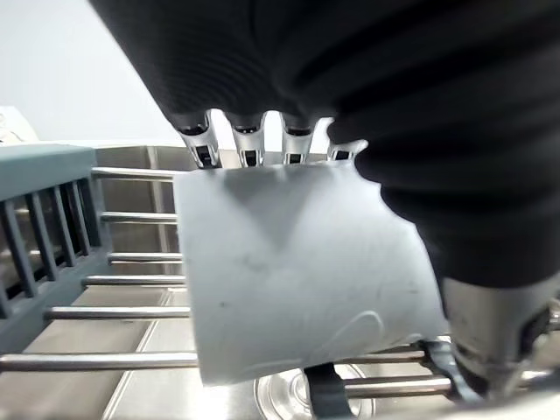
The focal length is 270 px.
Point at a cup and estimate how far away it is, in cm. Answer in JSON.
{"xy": [297, 281], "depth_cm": 10.5}
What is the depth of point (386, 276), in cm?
10.8
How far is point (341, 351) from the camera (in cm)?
10.7
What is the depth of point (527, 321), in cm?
6.8
